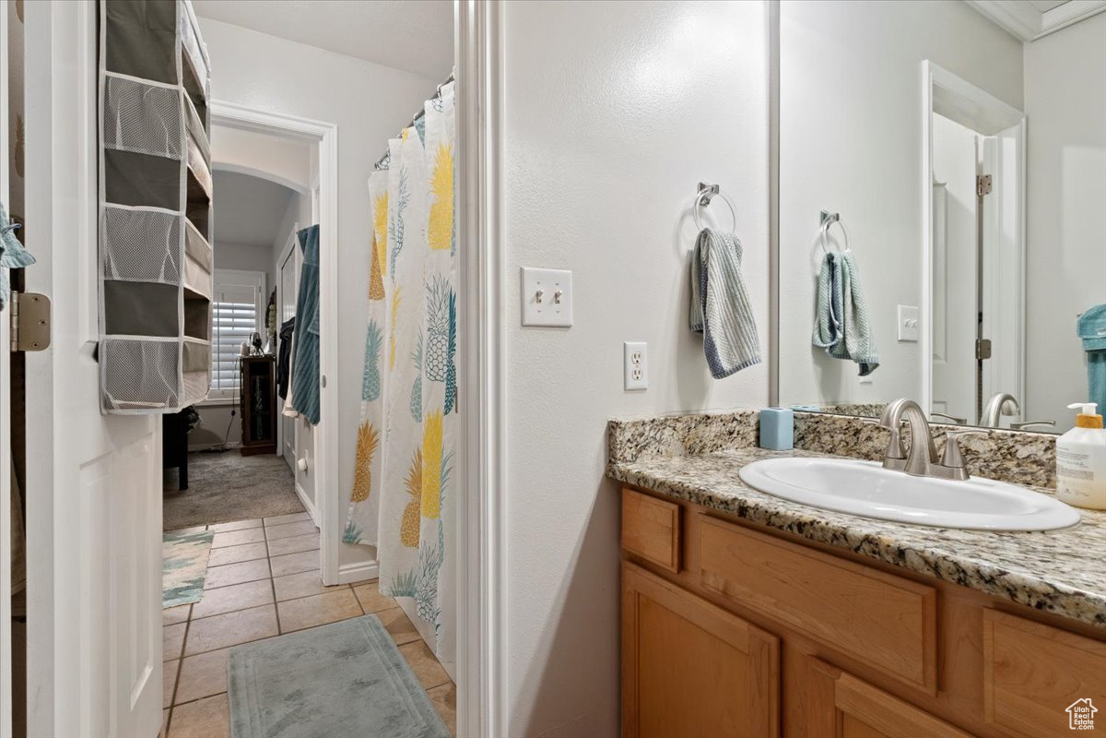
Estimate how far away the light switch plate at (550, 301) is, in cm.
114.9
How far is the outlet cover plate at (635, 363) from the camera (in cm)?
126.2
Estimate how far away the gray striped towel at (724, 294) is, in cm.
132.5
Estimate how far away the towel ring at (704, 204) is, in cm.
137.4
